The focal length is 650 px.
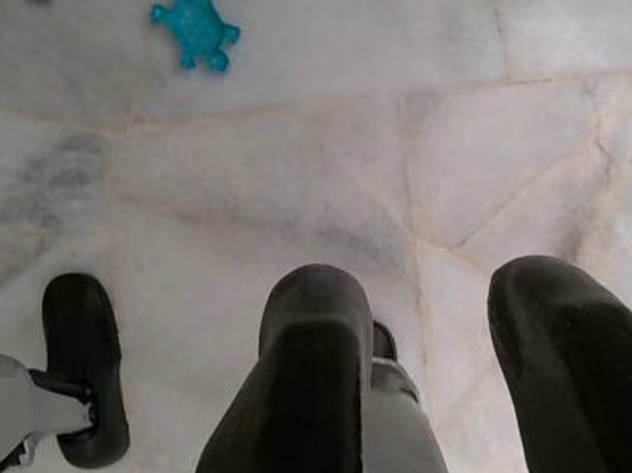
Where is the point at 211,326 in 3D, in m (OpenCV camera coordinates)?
(-0.101, 0.089, 0.629)

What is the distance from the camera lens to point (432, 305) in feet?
1.998

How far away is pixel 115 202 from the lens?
640 mm

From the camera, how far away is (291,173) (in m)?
0.624

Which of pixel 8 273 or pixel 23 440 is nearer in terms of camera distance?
pixel 23 440

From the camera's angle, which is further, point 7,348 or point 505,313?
point 7,348

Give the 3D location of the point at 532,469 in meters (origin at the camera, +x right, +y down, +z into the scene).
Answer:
(0.028, 0.030, 0.080)

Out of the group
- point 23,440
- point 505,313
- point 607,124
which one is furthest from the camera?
point 607,124

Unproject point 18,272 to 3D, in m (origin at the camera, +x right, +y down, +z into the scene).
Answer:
(-0.295, 0.037, 0.651)

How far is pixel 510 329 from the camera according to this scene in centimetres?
8.7

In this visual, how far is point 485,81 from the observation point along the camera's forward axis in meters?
0.610

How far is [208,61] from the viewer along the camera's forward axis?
623 millimetres

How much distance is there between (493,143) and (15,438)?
18.49 inches

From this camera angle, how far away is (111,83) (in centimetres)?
64.1

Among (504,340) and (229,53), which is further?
(229,53)

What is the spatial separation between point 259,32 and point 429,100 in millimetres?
176

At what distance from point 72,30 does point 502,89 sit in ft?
1.382

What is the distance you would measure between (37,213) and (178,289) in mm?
161

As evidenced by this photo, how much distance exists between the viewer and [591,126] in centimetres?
60.1

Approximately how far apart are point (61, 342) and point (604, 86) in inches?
22.55

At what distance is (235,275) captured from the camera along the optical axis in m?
0.627

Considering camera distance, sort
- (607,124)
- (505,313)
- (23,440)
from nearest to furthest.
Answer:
1. (505,313)
2. (23,440)
3. (607,124)

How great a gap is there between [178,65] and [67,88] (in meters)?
0.113
